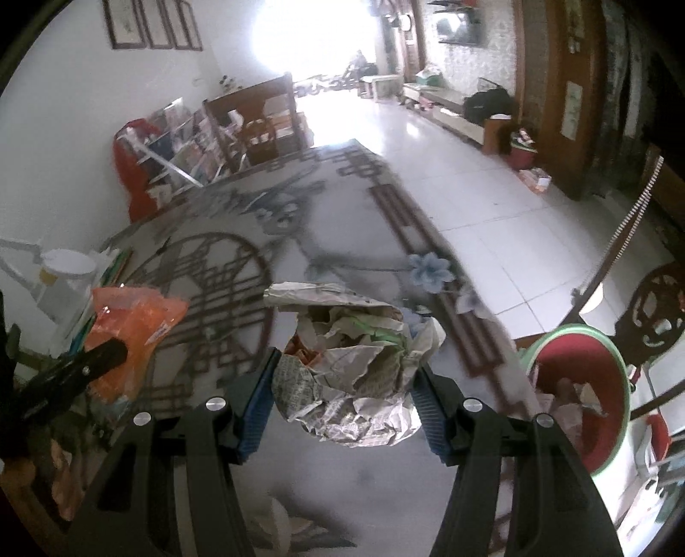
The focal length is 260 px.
Depth-wise, of the spot at pixel <215, 169> and the spot at pixel <306, 454>, the nearer is the spot at pixel <306, 454>.
Depth-wise, of the spot at pixel <461, 322> and the spot at pixel <273, 276>, the nearer is the spot at pixel <461, 322>.
Depth-wise, of the spot at pixel <352, 210> and the spot at pixel <385, 131>, the nearer is the spot at pixel <352, 210>.
